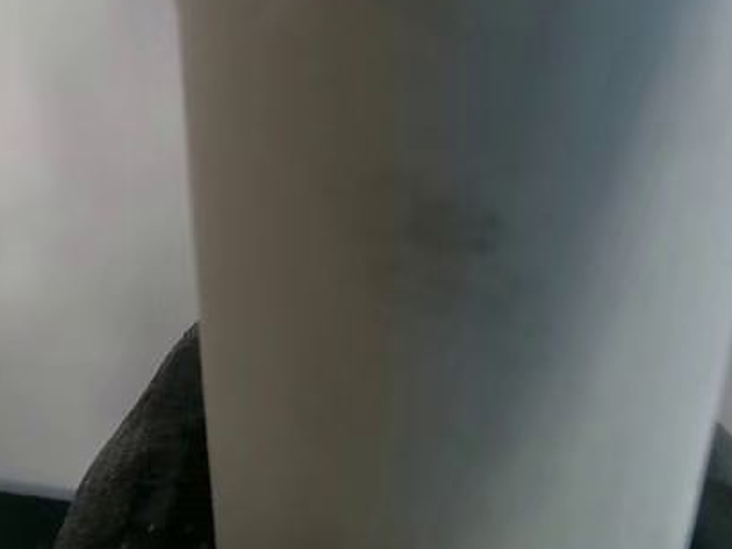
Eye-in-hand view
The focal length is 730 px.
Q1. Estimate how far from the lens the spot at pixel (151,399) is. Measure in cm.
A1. 7.8 cm

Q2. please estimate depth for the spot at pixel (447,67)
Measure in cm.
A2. 4.8 cm

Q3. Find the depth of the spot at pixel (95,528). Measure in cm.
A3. 6.3 cm

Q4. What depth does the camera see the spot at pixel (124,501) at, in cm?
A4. 6.3 cm

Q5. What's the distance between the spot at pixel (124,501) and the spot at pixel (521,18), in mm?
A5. 50 mm

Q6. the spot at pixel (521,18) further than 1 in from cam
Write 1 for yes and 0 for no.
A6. 1

